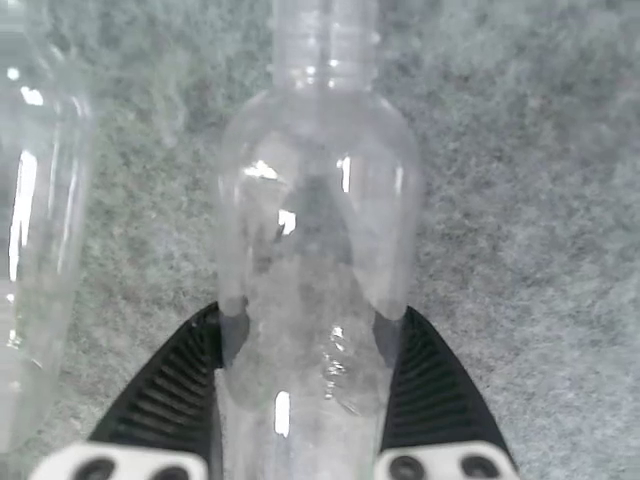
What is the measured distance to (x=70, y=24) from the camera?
0.320 ft

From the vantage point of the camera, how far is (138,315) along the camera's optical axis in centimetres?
13.0

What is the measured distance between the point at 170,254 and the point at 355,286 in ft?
0.165

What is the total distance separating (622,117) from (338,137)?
0.064 meters

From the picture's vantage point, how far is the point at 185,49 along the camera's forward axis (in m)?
0.099

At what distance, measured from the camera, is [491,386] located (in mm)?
137

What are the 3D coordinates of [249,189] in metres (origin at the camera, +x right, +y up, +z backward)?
(-0.019, 0.012, -0.106)

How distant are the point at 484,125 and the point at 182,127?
0.230ft

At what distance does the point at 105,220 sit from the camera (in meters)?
0.117

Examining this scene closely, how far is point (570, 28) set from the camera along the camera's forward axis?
0.309 feet

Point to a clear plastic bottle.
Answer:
(315, 215)

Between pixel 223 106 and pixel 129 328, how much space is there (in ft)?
0.236

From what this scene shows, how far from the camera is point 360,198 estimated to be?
105mm

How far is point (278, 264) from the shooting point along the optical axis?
4.47 inches

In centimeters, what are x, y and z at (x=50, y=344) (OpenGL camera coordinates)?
(-8.4, -3.1, -13.6)
